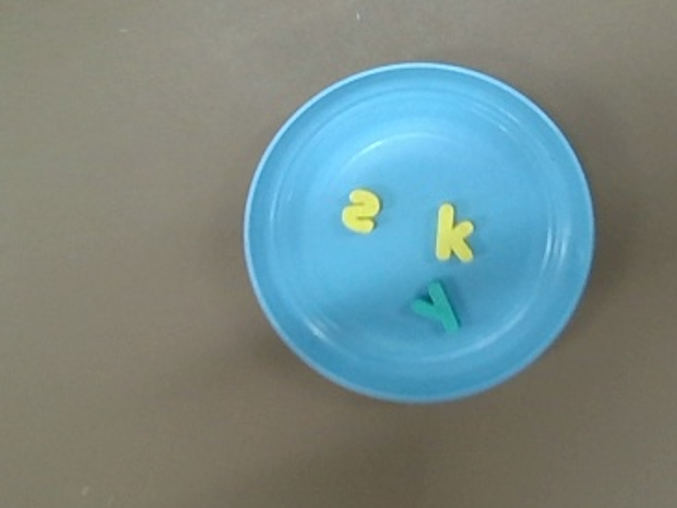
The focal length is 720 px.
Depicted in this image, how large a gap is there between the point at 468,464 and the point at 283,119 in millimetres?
250

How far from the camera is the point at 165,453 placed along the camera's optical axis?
481 millimetres

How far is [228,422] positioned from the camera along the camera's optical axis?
47.2 cm

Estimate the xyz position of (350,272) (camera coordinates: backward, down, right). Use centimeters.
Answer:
(-43.0, 1.1, 0.8)

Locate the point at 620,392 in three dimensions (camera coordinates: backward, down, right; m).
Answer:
(-0.442, 0.088, 0.180)

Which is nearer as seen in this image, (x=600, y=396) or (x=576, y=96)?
(x=576, y=96)

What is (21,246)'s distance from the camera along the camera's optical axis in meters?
0.454

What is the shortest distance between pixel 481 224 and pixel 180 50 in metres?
0.199

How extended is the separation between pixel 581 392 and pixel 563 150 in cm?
16.0

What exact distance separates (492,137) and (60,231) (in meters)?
0.266

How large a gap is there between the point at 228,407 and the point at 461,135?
0.228 m

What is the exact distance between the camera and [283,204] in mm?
418

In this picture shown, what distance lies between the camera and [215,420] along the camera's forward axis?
0.472 m

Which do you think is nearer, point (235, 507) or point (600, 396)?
point (600, 396)

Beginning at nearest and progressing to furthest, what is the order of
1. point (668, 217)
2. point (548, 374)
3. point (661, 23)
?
point (661, 23) < point (668, 217) < point (548, 374)

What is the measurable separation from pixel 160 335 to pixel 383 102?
0.203m

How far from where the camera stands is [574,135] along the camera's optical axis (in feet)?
1.334

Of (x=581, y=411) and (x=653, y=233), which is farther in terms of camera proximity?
(x=581, y=411)

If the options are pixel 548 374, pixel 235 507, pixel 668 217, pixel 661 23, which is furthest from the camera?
pixel 235 507

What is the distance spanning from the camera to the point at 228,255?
1.456 ft

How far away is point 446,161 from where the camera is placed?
1.341ft

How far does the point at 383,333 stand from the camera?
1.434 ft

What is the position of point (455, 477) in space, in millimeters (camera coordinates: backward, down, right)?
(-467, 149, 78)
